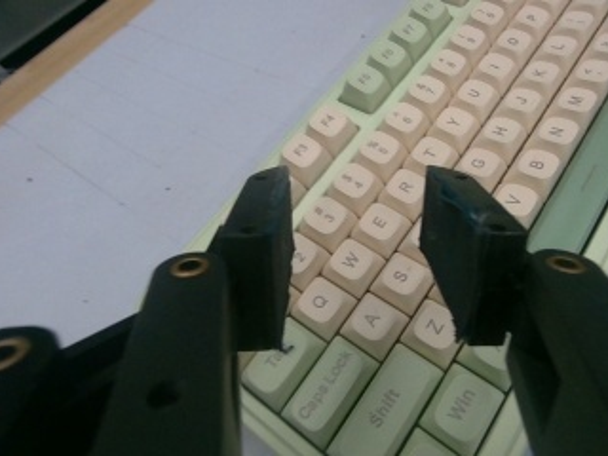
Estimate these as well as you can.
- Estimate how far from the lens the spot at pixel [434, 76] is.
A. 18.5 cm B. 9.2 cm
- A.
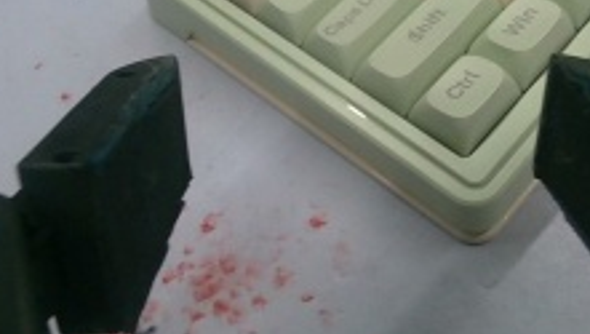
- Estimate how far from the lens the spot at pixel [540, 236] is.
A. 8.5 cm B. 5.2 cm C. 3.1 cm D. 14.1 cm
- D.
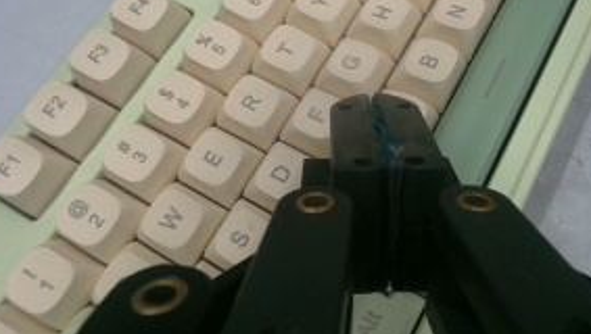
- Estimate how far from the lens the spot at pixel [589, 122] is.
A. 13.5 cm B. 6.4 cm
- A.
